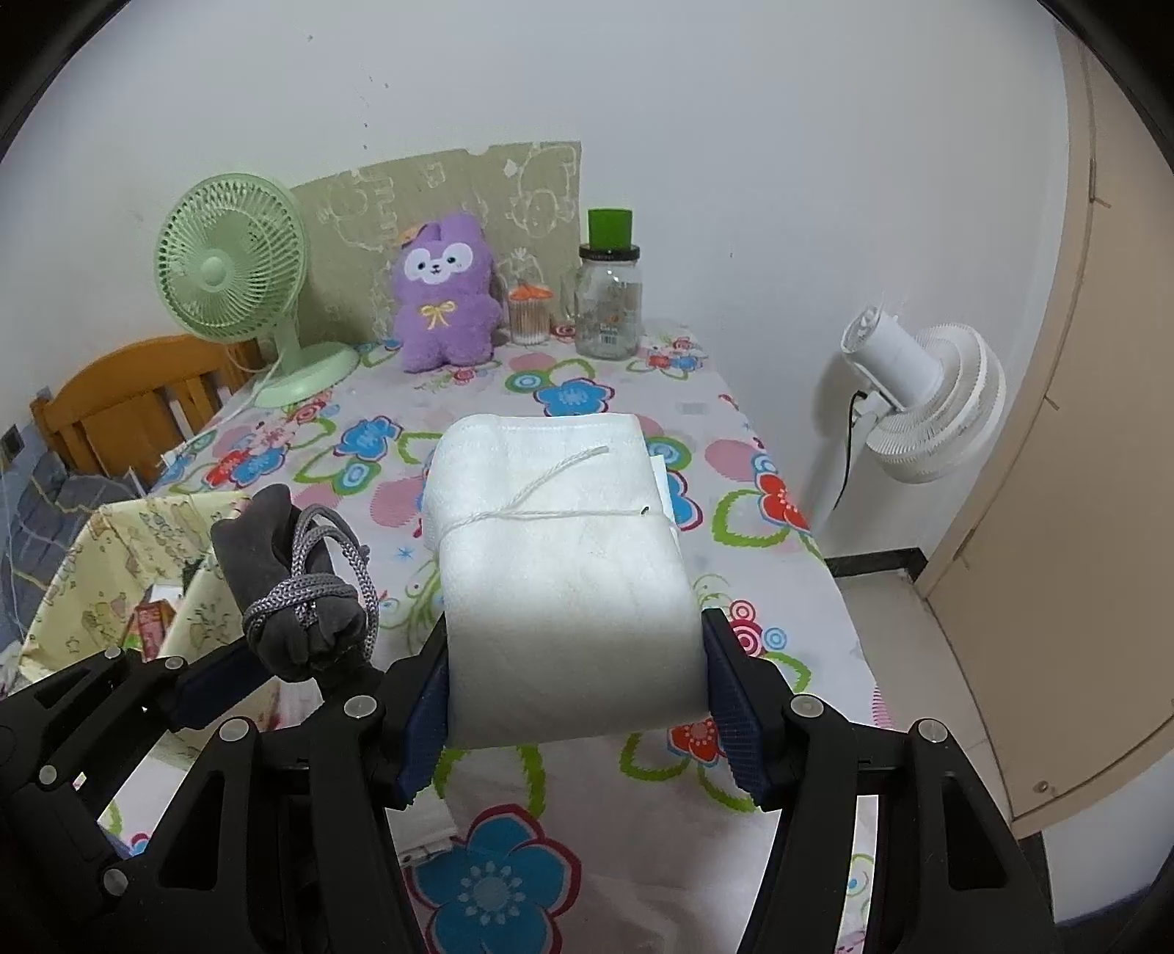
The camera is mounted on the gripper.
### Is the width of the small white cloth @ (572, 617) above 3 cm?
Yes.

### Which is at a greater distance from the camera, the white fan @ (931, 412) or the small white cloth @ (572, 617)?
The white fan.

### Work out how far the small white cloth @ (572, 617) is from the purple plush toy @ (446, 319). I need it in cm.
49.7 cm.

